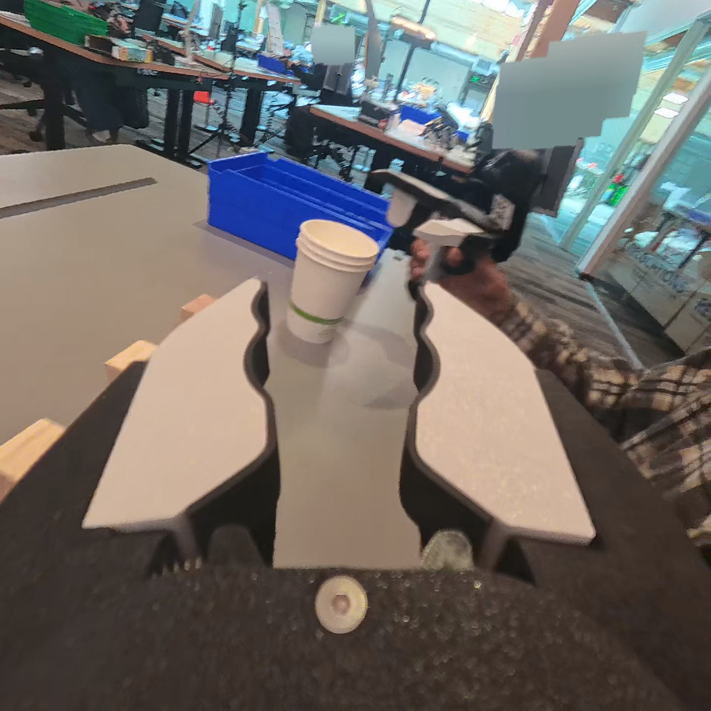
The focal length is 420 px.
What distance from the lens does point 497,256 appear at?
0.490m

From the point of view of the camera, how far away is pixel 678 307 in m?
2.928

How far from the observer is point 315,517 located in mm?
326

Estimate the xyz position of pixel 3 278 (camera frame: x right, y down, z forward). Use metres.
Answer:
(-0.361, -0.083, 0.413)

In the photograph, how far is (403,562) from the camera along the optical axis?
32.3 centimetres

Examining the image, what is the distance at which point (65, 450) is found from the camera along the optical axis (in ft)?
0.236

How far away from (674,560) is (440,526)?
33 millimetres

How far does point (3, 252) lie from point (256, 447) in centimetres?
54.5

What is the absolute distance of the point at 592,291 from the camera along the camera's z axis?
3.873m

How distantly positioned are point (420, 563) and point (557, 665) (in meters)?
0.302

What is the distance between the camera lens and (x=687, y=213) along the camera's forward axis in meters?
3.031

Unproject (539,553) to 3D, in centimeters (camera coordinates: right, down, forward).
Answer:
(2.6, 2.7, 6.3)

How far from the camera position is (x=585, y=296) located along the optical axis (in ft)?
12.114

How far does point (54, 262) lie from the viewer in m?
0.461

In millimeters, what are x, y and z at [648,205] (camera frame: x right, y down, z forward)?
(2513, -1317, 3529)
